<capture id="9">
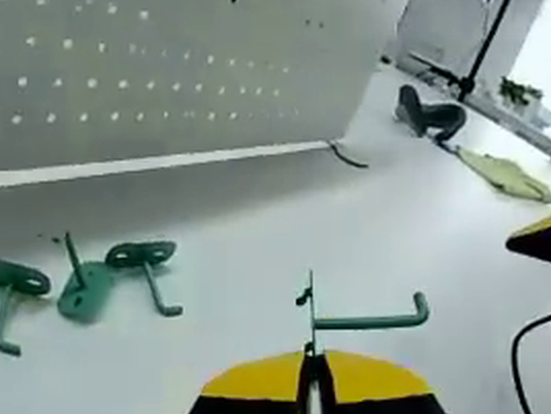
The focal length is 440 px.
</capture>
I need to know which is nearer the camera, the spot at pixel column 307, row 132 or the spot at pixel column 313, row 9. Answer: The spot at pixel column 313, row 9
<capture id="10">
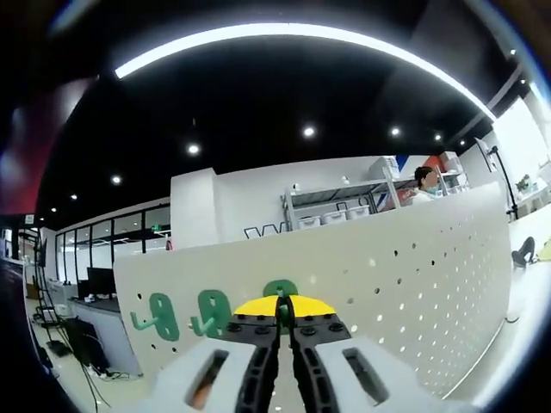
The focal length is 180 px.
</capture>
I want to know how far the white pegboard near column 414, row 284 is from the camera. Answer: About 0.125m
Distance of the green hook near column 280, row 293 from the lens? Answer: About 0.123m
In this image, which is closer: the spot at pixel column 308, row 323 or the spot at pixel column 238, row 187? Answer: The spot at pixel column 308, row 323
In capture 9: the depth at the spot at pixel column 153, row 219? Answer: About 0.304m
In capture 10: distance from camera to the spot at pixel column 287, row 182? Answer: About 2.817m
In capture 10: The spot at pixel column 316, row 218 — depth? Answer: About 2.098m
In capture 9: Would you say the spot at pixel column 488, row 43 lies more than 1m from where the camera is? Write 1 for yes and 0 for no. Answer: 1
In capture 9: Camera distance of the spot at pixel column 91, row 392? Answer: About 0.175m
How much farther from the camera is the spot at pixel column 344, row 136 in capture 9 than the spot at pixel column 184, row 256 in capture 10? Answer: 0.521m
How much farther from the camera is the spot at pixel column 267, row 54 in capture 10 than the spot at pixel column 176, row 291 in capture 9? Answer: 1.224m
